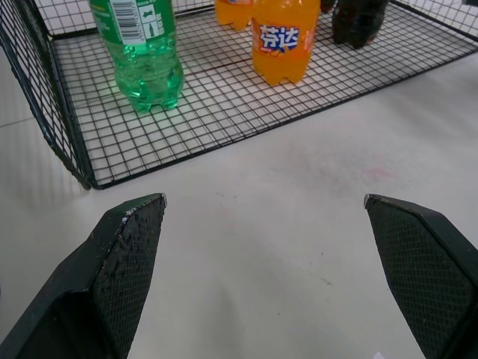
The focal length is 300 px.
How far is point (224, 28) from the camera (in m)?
0.407
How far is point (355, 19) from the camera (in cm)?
33.4
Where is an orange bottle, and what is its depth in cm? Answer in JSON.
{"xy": [284, 24], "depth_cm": 26.4}
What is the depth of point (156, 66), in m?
0.260
